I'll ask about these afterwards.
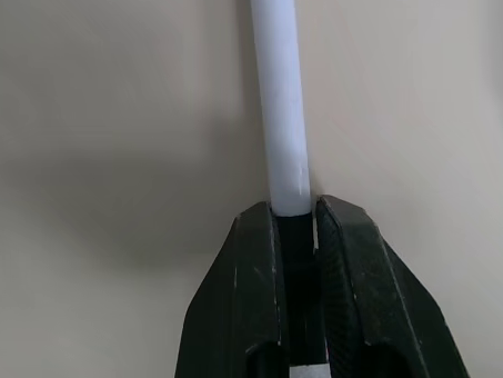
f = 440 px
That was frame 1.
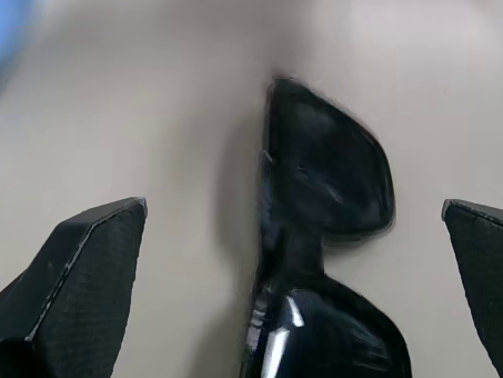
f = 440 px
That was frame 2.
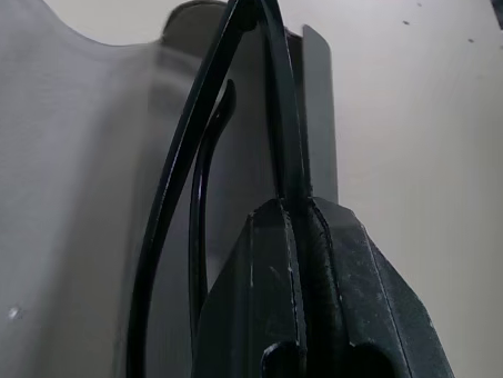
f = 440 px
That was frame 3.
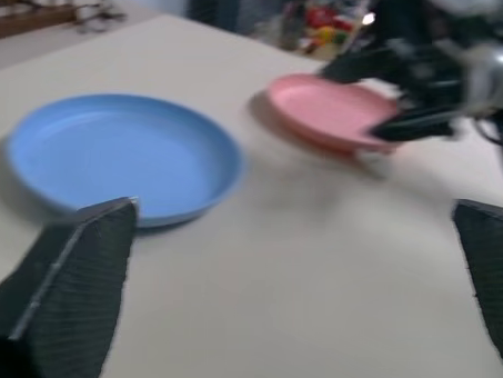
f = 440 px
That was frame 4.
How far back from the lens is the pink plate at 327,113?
55.2 centimetres

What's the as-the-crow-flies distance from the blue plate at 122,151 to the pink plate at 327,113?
27.4 centimetres

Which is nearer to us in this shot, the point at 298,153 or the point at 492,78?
the point at 492,78

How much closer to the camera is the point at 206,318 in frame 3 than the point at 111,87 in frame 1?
2.8 centimetres

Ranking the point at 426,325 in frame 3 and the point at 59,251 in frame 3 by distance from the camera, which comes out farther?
the point at 59,251 in frame 3

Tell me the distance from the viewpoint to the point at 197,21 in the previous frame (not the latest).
15.1 centimetres

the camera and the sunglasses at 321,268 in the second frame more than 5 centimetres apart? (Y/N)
Y

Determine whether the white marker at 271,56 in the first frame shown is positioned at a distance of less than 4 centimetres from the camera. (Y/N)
N

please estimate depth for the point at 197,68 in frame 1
9.0 centimetres

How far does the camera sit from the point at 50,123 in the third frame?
12.2 centimetres

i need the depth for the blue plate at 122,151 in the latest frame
38.8 centimetres

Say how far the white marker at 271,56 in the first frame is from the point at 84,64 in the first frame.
3.9 centimetres

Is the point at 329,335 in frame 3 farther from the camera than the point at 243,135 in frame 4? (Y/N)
N

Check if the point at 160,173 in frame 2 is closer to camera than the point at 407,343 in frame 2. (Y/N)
N

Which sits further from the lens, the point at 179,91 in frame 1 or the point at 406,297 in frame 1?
the point at 179,91 in frame 1

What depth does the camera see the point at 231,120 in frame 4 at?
49.2 centimetres

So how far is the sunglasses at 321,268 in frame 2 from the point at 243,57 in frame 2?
10.6 centimetres

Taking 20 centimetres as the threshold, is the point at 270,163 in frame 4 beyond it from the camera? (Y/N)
Y

